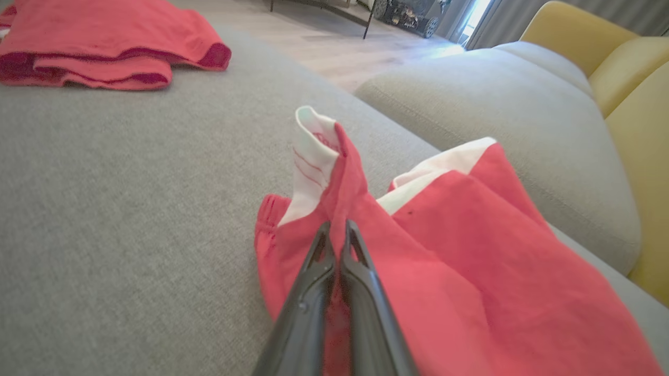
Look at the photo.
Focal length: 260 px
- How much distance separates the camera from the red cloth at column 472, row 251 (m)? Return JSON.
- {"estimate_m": 0.119}
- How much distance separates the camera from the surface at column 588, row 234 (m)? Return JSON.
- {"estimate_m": 0.365}
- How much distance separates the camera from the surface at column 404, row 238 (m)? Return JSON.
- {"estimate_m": 0.111}
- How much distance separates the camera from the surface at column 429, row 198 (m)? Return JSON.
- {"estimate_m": 0.130}
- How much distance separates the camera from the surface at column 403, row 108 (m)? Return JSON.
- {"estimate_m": 0.470}
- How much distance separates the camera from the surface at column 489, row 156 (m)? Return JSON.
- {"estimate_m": 0.166}
